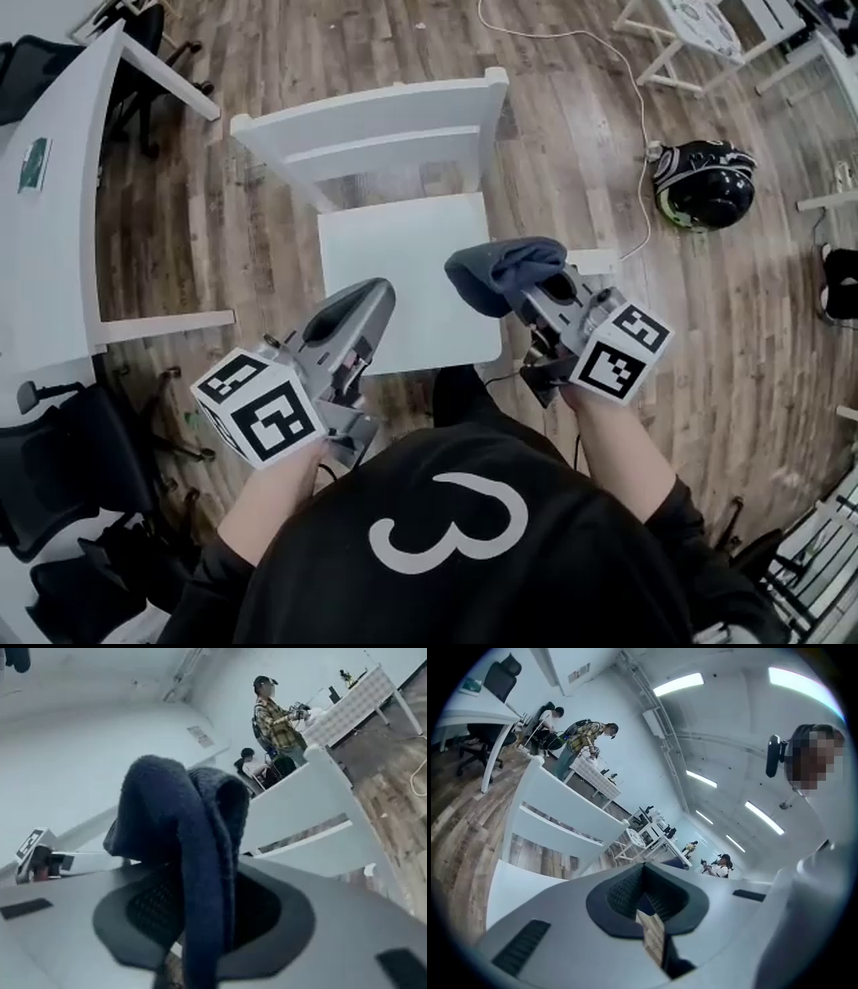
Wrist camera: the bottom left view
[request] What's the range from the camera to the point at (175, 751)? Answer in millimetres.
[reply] ~2524 mm
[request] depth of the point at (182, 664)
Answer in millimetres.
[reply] ~2167 mm
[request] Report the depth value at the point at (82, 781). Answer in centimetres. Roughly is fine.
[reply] ~156 cm
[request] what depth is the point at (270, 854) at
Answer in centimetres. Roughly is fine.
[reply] ~37 cm
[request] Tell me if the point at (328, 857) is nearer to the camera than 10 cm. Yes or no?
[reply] No
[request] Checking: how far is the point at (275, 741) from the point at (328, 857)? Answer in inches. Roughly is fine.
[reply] ~66 in
